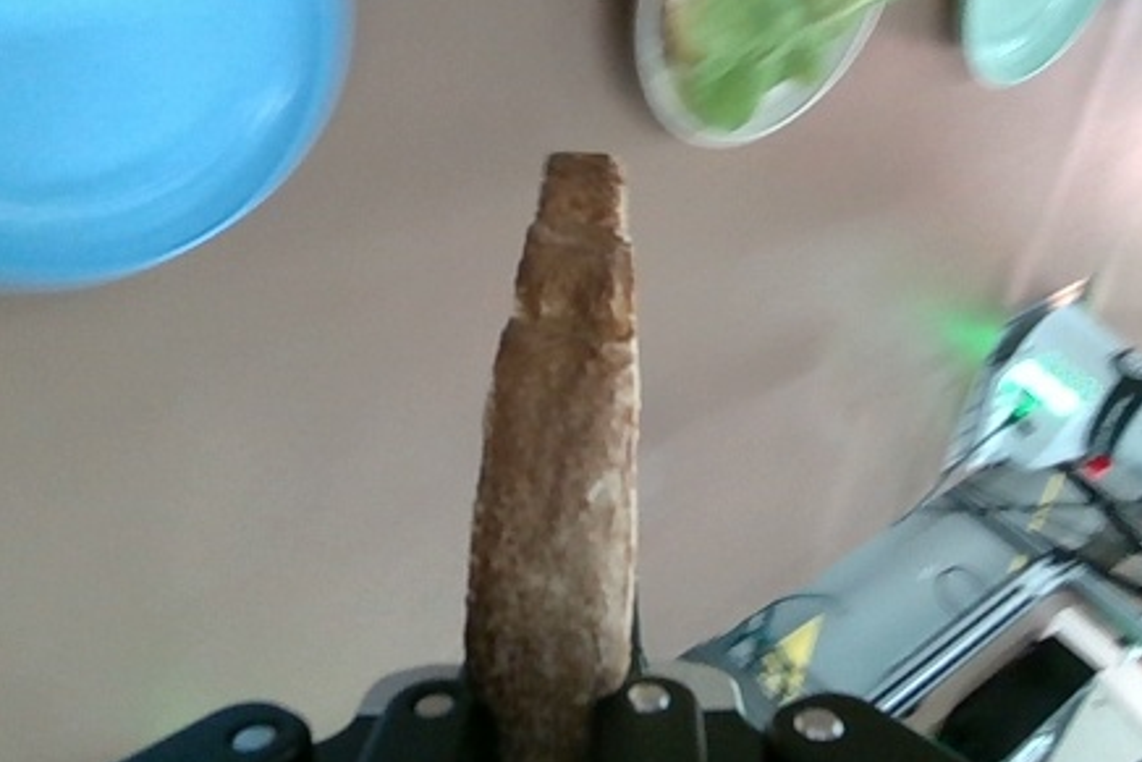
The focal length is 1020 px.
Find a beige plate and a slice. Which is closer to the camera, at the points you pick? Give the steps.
Beige plate: pixel (663, 85), depth ≈ 58.0 cm
Slice: pixel (556, 435), depth ≈ 12.3 cm
Compare the depths: 12.3 < 58.0
Answer: slice
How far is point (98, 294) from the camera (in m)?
0.441
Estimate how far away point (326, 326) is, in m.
0.530
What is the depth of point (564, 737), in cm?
11.3
